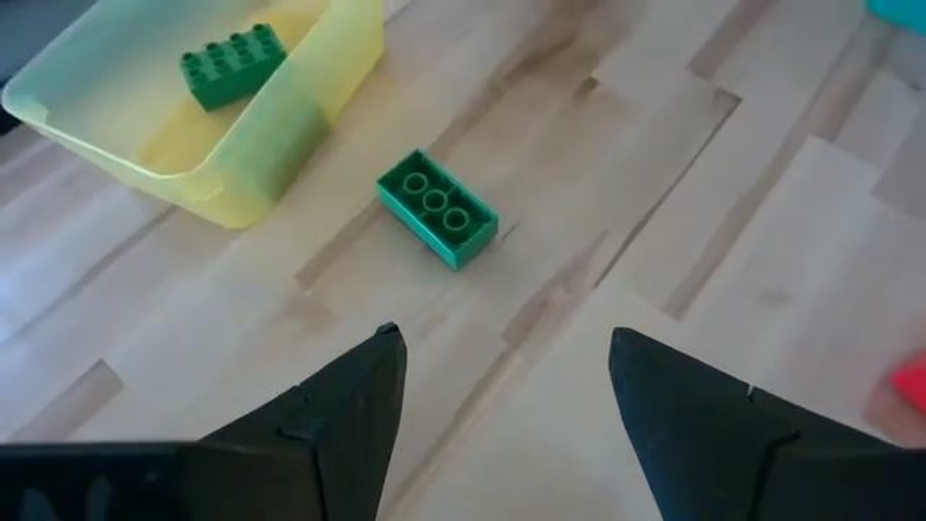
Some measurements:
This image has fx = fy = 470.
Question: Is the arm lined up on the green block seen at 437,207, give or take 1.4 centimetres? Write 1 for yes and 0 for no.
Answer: 0

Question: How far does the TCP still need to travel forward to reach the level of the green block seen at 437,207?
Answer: 0.152 metres

